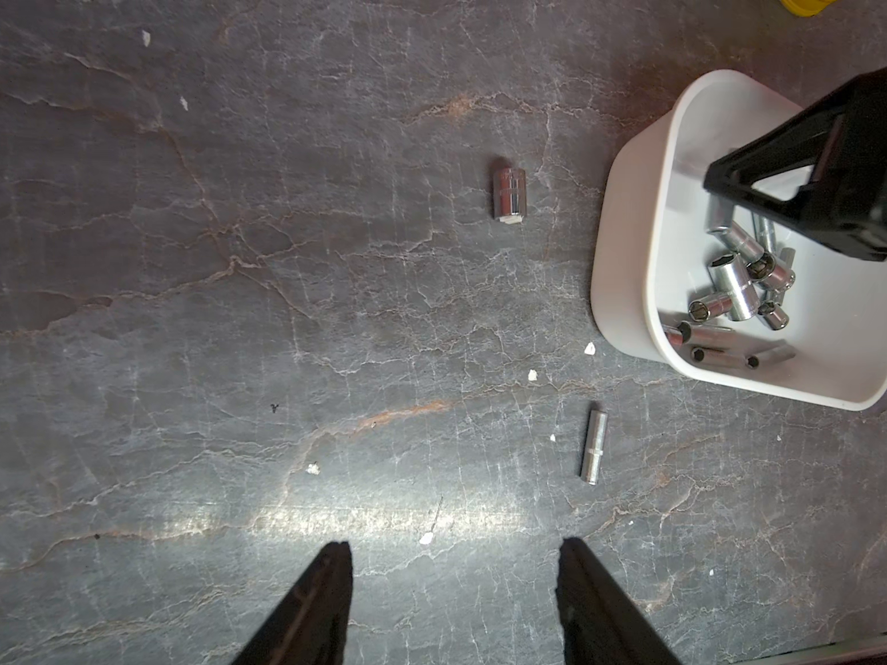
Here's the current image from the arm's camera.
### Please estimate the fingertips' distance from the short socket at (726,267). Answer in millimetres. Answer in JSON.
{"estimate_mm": 296}

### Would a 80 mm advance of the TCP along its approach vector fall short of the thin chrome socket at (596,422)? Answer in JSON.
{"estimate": true}

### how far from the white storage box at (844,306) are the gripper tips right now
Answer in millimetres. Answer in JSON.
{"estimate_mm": 389}

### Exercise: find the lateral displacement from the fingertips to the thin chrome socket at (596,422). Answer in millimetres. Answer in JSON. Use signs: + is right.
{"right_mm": 98}

